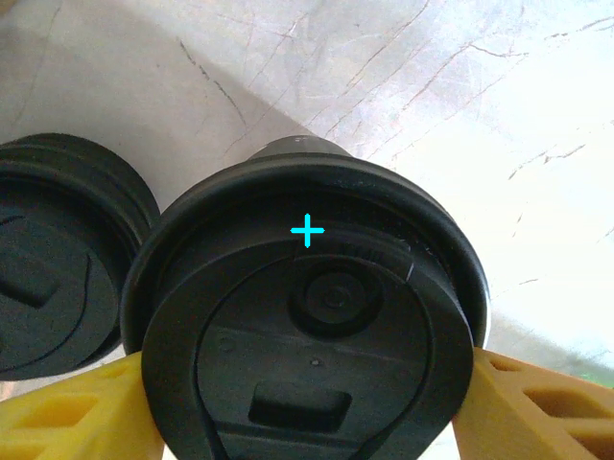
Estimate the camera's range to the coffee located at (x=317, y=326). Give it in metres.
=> 0.079 m
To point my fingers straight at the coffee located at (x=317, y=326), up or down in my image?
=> up
